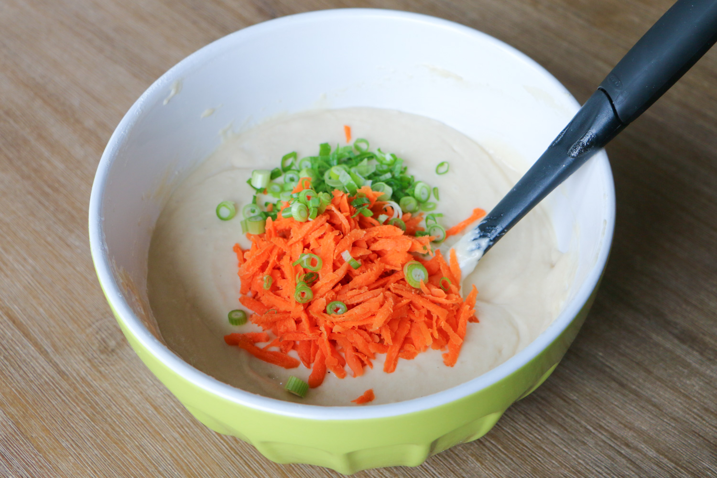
the bowl rim depth value (centimetres): 41
distance camera to point 182,231 (centimetres): 54
the bowl rim at pixel 293,406 to point 348,251 dist (centimetres): 11
farther object (point 411,300 | point 323,41): point 323,41
sensor-to-point 348,251 distance (centimetres): 49
